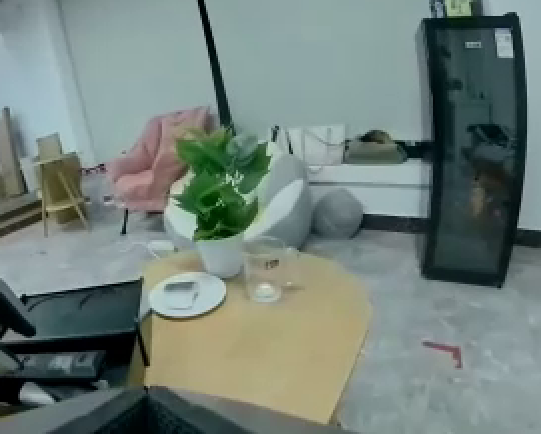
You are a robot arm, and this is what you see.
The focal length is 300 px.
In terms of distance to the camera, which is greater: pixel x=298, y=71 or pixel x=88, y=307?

pixel x=298, y=71

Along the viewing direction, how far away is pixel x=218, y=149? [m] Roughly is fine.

~0.6 m

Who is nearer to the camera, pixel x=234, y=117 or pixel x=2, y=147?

pixel x=234, y=117

